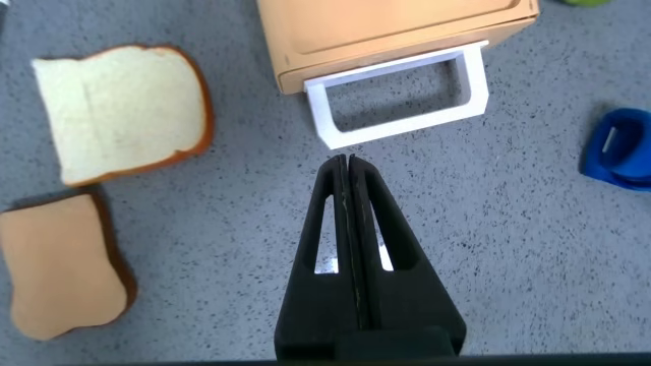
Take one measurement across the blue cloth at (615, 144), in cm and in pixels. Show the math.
Physical size ~ 7.0 cm
Edge pixels: (615, 110), (615, 184)
Size in the image = 184 - 110 = 74 px
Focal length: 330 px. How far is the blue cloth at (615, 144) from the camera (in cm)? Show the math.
Distance from the camera = focal length * physical size / size in the image = 330 * 7.0 / 74 = 31.2 cm
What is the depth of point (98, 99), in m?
0.275
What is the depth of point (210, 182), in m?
0.303
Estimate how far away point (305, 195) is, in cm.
30.9
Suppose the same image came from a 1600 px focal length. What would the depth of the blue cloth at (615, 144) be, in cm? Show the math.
Distance from the camera = focal length * physical size / size in the image = 1600 * 7.0 / 74 = 151.4 cm
